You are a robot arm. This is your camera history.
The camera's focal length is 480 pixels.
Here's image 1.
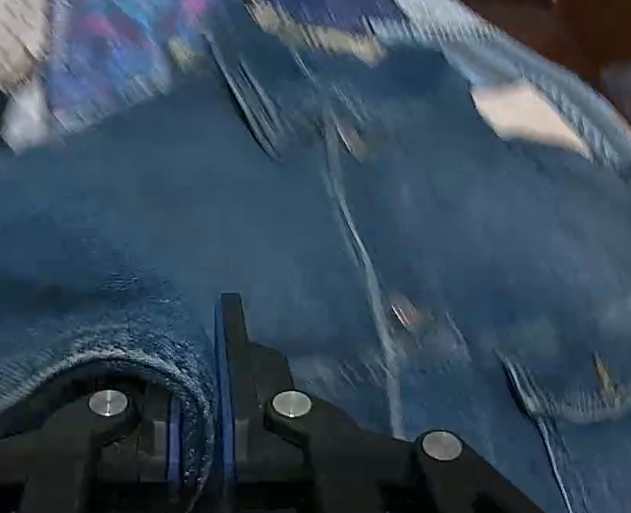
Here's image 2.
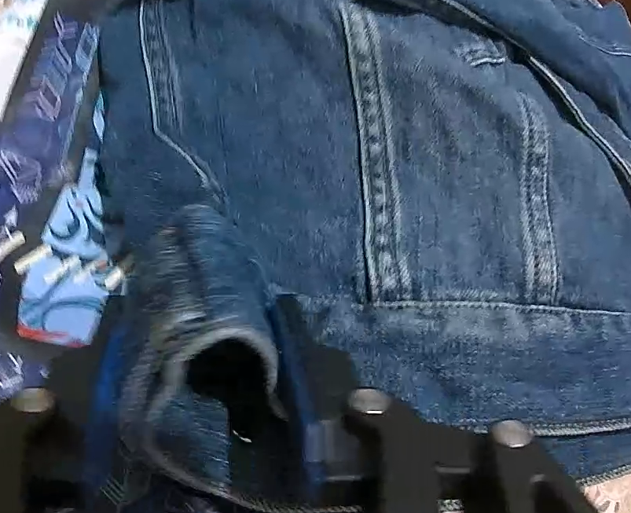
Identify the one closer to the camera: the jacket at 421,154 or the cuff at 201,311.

The cuff.

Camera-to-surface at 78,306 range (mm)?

138 mm.

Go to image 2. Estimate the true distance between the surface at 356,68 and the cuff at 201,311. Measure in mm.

114 mm.

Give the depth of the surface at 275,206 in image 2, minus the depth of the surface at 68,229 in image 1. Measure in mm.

-50 mm.

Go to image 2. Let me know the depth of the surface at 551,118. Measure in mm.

173 mm.

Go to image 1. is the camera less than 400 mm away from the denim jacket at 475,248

Yes.

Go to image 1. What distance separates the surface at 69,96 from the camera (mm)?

329 mm.

